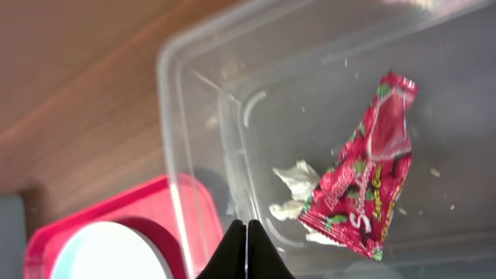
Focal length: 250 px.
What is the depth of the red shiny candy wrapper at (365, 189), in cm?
17.3
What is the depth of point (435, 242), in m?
0.180
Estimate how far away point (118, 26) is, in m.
0.326
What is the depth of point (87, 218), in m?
0.305
